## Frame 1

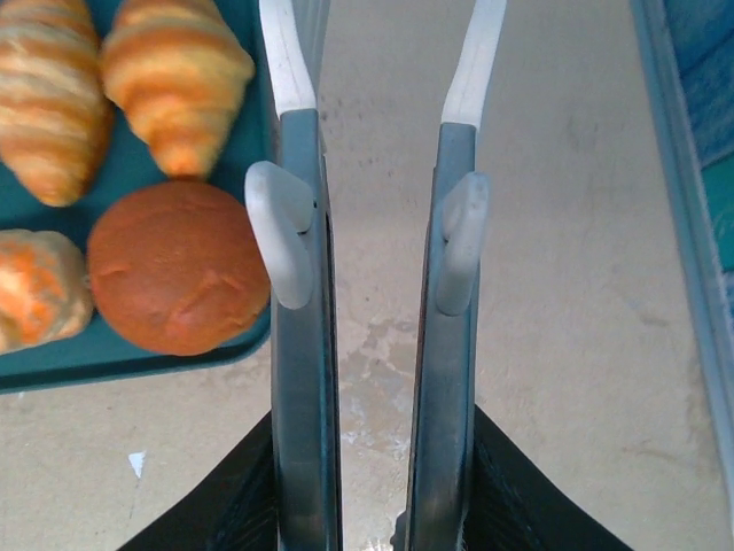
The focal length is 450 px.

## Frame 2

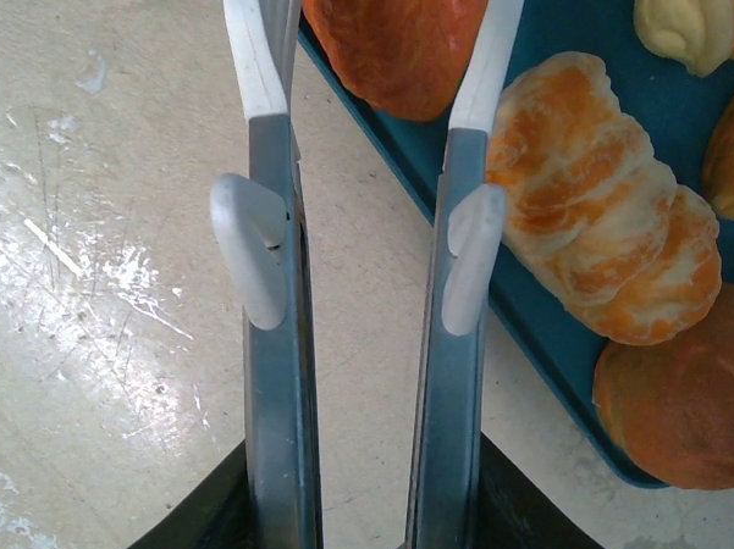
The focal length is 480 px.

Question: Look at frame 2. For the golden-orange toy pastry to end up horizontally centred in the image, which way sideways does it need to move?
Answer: left

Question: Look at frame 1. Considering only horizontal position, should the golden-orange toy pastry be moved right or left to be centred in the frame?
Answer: right

